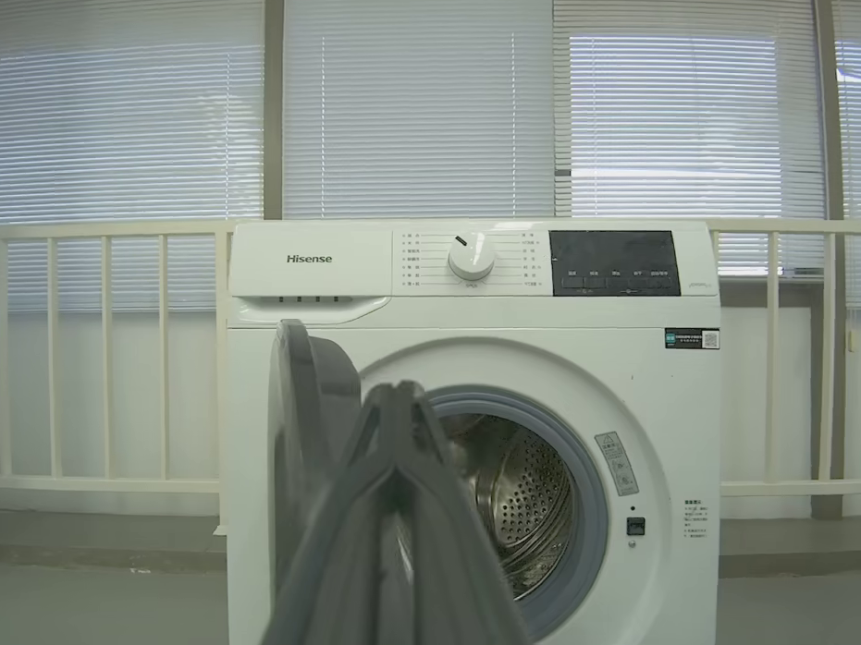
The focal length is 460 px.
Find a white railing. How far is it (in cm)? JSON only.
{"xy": [48, 362], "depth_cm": 125.8}
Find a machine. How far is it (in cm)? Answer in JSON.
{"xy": [465, 272], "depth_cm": 51.9}
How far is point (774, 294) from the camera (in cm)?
111.8
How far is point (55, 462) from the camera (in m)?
1.26
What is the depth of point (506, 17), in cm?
130.6
